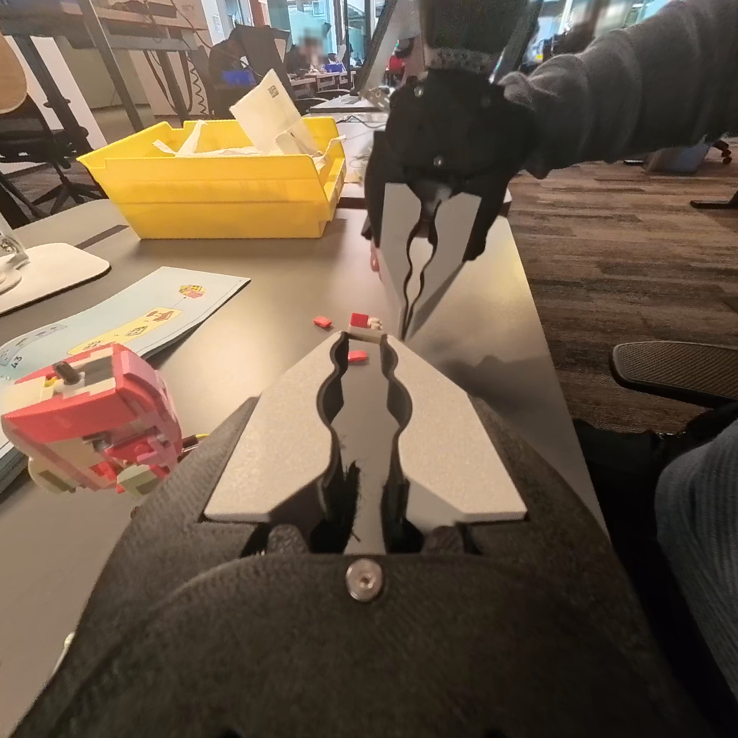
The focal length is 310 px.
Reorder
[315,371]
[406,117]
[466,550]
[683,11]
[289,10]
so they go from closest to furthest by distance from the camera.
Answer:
[466,550] → [315,371] → [406,117] → [683,11] → [289,10]

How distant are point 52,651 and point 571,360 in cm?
141.3

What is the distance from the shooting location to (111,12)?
1.539m

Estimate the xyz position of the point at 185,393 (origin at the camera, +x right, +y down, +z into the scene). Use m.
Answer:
(-0.137, 0.018, 0.231)

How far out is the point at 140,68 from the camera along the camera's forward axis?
373.7cm

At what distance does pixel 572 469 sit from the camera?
183 millimetres

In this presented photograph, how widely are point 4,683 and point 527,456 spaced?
21.4 centimetres

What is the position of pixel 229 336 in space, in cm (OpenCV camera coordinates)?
(-12.6, -2.9, 27.9)

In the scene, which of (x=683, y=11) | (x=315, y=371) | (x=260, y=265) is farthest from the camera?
(x=260, y=265)

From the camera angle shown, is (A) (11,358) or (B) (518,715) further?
(A) (11,358)

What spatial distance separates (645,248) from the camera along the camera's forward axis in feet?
6.061

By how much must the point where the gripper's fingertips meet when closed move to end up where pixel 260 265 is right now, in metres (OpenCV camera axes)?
(-0.133, -0.111, 0.227)

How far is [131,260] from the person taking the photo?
1.305ft

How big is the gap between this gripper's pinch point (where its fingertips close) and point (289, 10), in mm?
6887

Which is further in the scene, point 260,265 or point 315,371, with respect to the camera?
point 260,265

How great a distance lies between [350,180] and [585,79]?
43.5 centimetres

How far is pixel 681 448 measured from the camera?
28.3cm

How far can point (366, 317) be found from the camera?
0.469 feet

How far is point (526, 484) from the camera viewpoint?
7.0 cm

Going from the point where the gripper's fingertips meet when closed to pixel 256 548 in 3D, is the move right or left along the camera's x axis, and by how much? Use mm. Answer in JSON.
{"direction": "left", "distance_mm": 22}

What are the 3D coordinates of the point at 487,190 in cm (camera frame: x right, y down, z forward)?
(7.5, -11.3, 19.5)

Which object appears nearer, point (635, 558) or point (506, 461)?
point (506, 461)

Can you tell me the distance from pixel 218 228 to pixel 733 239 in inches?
114.89

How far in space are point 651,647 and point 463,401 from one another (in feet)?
0.194

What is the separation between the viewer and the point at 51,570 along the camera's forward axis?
0.149m

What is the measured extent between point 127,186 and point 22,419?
0.411 m

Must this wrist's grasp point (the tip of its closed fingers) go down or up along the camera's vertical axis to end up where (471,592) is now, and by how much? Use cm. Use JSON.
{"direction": "down", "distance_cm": 5.0}
